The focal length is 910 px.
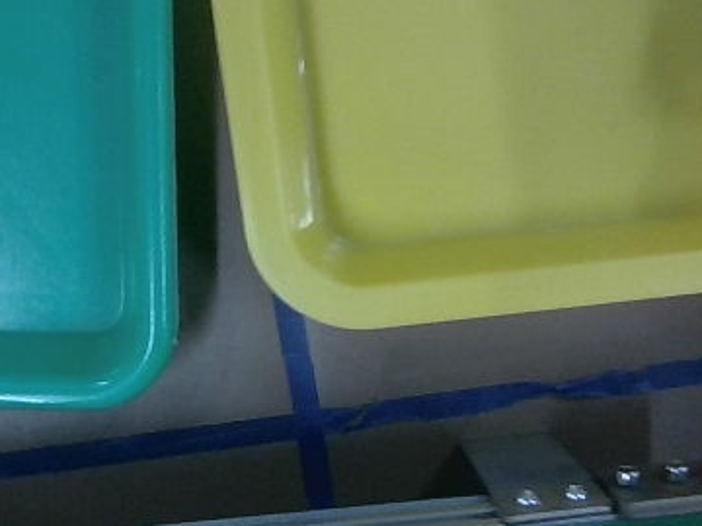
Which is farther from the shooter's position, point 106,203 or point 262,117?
point 106,203

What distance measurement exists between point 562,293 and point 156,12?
153 millimetres

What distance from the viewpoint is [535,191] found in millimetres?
313

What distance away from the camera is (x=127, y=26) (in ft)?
0.95

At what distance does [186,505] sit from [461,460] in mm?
102

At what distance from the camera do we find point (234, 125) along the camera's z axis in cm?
27.9

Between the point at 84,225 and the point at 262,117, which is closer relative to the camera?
the point at 262,117

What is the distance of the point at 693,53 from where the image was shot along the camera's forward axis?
0.31 metres

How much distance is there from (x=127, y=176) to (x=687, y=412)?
0.21m

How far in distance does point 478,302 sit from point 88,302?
0.438 ft

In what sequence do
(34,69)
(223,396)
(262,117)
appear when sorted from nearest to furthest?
(262,117), (34,69), (223,396)

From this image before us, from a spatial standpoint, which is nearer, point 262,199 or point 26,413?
point 262,199

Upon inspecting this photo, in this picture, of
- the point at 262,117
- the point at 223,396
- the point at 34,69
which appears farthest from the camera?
the point at 223,396

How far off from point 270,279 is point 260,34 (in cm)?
7.5

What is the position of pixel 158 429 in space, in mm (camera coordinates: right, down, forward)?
(-69, 60, 323)

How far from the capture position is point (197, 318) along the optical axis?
318mm

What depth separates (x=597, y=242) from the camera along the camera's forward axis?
0.30 meters

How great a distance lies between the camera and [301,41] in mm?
302

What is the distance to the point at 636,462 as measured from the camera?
0.33m

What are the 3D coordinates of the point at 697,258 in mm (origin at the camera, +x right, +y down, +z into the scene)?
(111, -2, 290)

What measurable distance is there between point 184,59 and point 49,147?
0.05m

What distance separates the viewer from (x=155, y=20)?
27.9cm

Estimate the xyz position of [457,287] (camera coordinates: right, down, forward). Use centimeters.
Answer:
(3.4, 0.8, 28.8)
